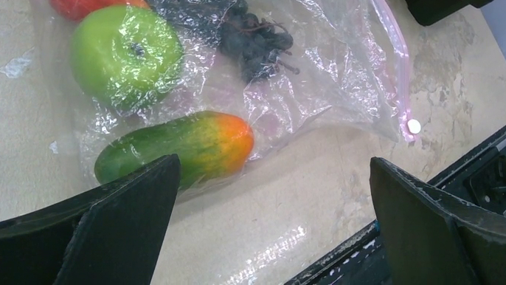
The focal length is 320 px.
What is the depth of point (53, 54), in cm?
24.8
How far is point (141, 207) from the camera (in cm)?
10.8
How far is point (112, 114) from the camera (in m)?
0.208
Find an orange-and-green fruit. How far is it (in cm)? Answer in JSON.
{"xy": [208, 136], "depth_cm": 23.3}
